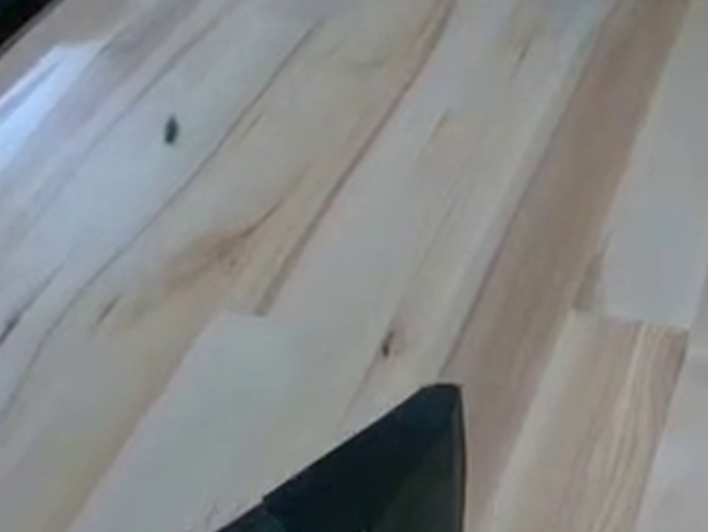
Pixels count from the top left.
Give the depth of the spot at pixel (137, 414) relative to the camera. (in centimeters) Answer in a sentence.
The spot at pixel (137, 414) is at a depth of 35.1 centimeters.
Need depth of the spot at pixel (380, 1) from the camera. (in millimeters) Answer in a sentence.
From the viewpoint of this photo, the spot at pixel (380, 1) is 492 millimeters away.
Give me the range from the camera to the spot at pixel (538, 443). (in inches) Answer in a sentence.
The spot at pixel (538, 443) has a depth from the camera of 11.6 inches.
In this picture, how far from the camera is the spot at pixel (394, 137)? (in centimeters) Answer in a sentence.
The depth of the spot at pixel (394, 137) is 41.6 centimeters.
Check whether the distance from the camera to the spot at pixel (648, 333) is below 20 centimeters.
No.
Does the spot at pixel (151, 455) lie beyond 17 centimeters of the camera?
Yes.
